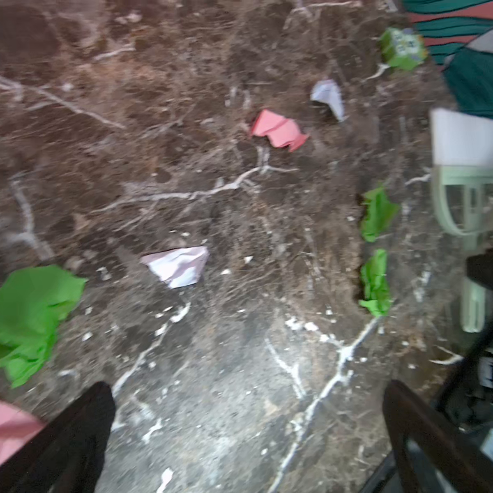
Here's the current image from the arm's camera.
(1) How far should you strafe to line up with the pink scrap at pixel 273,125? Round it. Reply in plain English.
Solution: 0.04 m to the right.
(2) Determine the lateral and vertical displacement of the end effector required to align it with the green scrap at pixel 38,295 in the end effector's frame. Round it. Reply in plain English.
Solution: It's 0.16 m to the left and 0.05 m down.
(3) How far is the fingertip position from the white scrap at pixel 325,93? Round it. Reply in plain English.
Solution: Close to 0.36 m.
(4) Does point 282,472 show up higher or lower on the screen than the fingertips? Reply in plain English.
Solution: In the image, point 282,472 appears lower than the fingertips.
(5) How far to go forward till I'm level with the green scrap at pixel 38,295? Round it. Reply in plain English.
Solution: I'd say 0.11 m.
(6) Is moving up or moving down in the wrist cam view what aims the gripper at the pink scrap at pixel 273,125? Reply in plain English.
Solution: Should be up.
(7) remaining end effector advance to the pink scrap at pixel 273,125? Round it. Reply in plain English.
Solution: The pink scrap at pixel 273,125: 0.30 m.
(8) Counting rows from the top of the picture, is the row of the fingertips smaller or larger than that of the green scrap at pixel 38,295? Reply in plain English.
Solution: The row number is larger for the fingertips.
